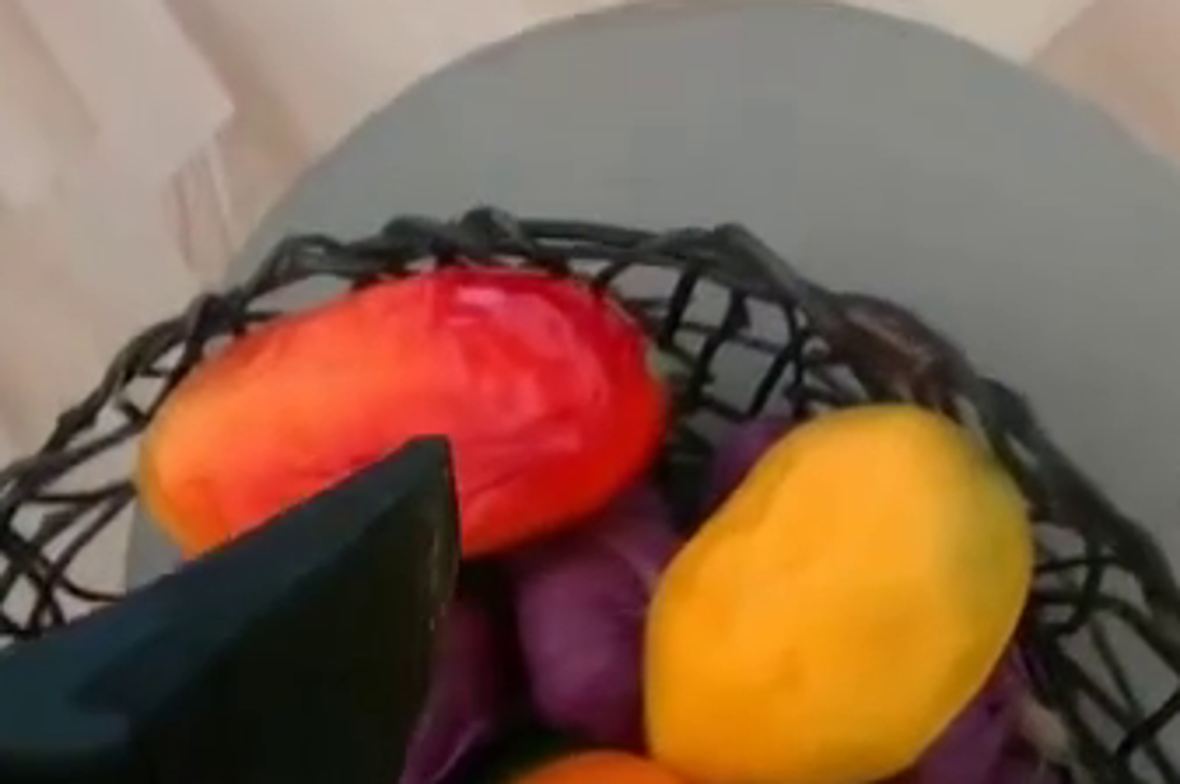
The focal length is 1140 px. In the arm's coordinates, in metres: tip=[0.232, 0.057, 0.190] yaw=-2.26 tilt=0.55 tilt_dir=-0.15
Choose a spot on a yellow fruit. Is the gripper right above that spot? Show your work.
Yellow fruit: at (828, 593)
Where the gripper would land: (951, 451)
Offset right in the picture ≈ -0.019 m
Offset up in the picture ≈ -0.022 m
Picture right, in the arm's axes = (cos(yaw), sin(yaw)) = (cos(-2.26), sin(-2.26)) = (-0.636, -0.772)
Picture up, in the arm's axes = (-sin(yaw), cos(yaw)) = (0.772, -0.636)
Move = offset right * picture right + offset up * picture up = -0.019 * (-0.636, -0.772) + (-0.022) * (0.772, -0.636) = (-0.005, 0.029) m
Target = tip + move = (0.232, 0.057) + (-0.005, 0.029) = (0.227, 0.086) m
Distance to move = sqrt((-0.005)^2 + 0.029^2) = 0.029 m
Lined up (within 0.02 m)? 0.029 >= 0.02, so no
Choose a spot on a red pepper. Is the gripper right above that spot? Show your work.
Red pepper: at (411, 407)
Where the gripper would land: (951, 451)
Offset right in the picture ≈ -0.097 m
Offset up in the picture ≈ 0.007 m
Picture right, in the arm's axes = (cos(yaw), sin(yaw)) = (cos(-2.26), sin(-2.26)) = (-0.636, -0.772)
Picture up, in the arm's axes = (-sin(yaw), cos(yaw)) = (0.772, -0.636)
Move = offset right * picture right + offset up * picture up = -0.097 * (-0.636, -0.772) + 0.007 * (0.772, -0.636) = (0.067, 0.070) m
Target = tip + move = (0.232, 0.057) + (0.067, 0.070) = (0.299, 0.127) m
Distance to move = sqrt(0.067^2 + 0.070^2) = 0.097 m
Lined up (within 0.02 m)? 0.097 >= 0.02, so no
